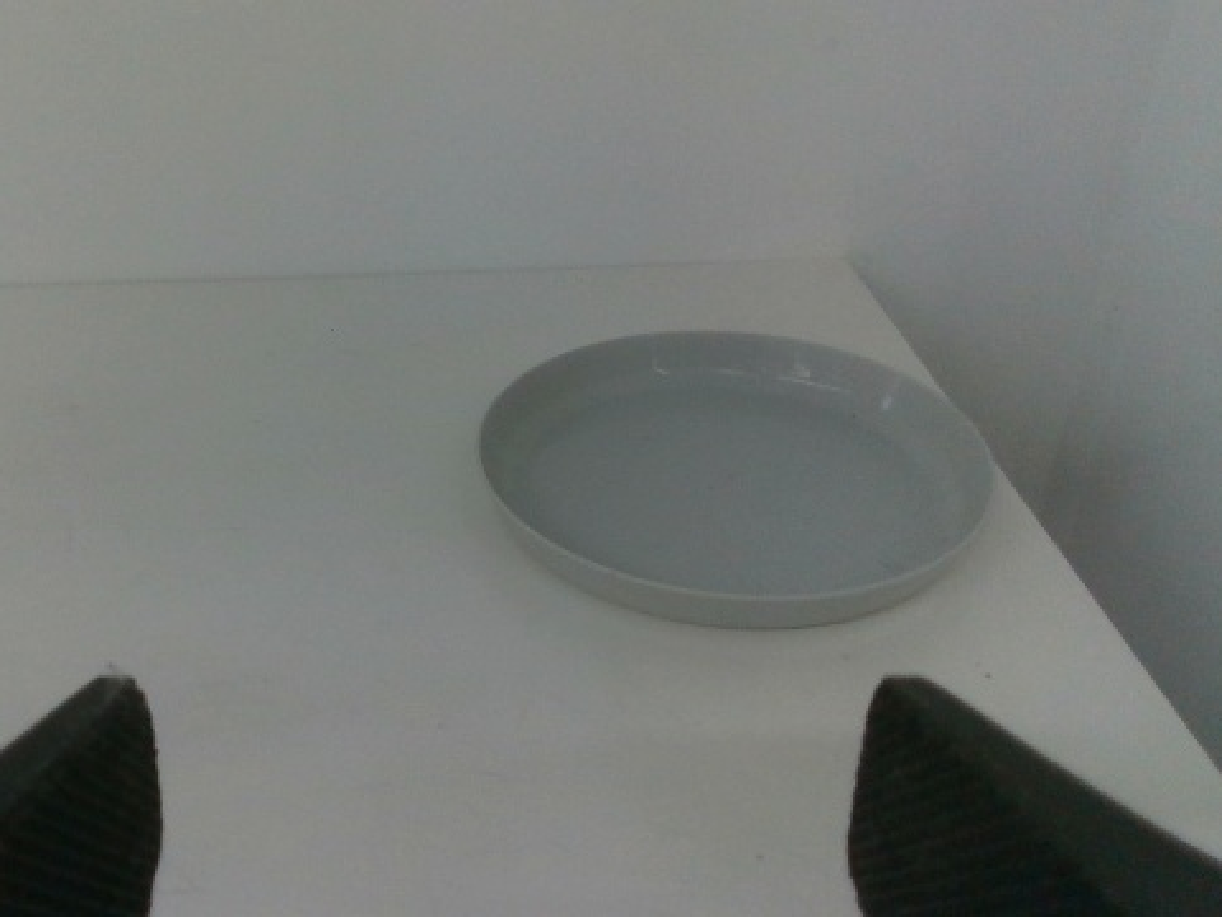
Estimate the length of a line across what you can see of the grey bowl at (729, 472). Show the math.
Physical size ≈ 18.0 cm
Edges: (484, 480), (994, 480)
Size in pixels = 994 - 484 = 510 px
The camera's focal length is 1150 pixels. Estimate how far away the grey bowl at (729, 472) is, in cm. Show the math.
Distance = focal length * physical size / size in pixels = 1150 * 18.0 / 510 = 40.6 cm
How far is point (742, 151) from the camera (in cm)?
59.2
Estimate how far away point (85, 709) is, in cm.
10.6
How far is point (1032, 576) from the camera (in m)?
0.39
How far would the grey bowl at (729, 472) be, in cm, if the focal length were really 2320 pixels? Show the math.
Distance = focal length * physical size / size in pixels = 2320 * 18.0 / 510 = 81.9 cm
